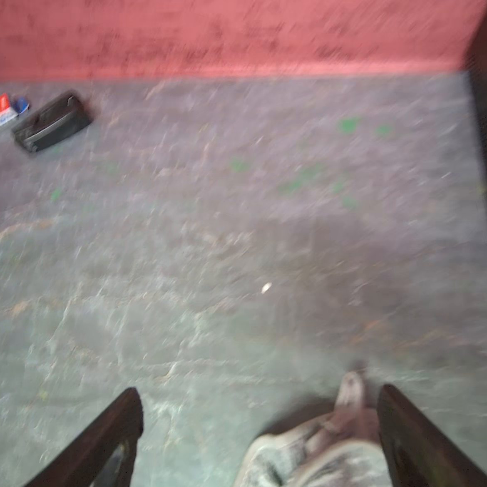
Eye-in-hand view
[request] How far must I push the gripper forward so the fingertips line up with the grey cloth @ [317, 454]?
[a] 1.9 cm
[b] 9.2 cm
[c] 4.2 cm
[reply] [c] 4.2 cm
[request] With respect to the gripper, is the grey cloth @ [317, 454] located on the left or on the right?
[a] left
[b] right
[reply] [b] right
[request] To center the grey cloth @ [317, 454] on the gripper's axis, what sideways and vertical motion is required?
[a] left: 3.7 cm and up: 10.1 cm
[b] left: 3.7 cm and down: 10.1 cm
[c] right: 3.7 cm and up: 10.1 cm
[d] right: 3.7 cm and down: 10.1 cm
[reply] [d] right: 3.7 cm and down: 10.1 cm
